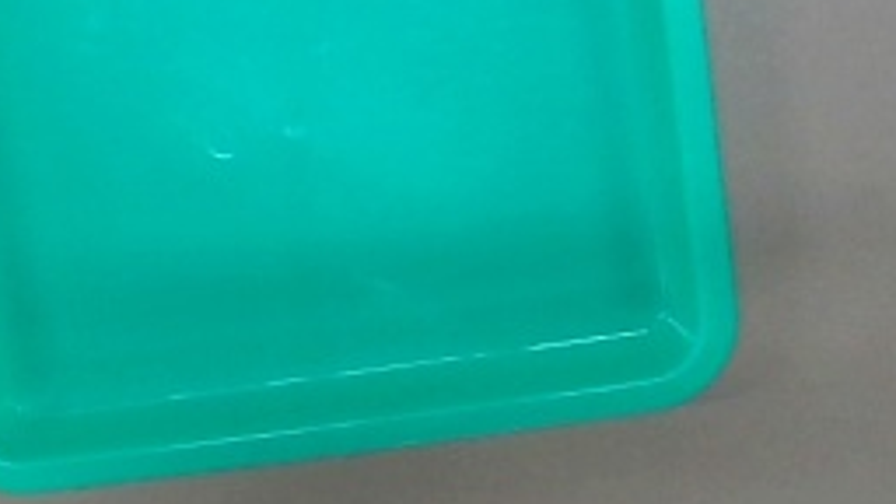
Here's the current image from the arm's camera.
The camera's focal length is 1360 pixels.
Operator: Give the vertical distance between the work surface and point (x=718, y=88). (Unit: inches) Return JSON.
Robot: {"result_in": 0.0}
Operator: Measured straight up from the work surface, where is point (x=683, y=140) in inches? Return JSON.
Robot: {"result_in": 1.1}
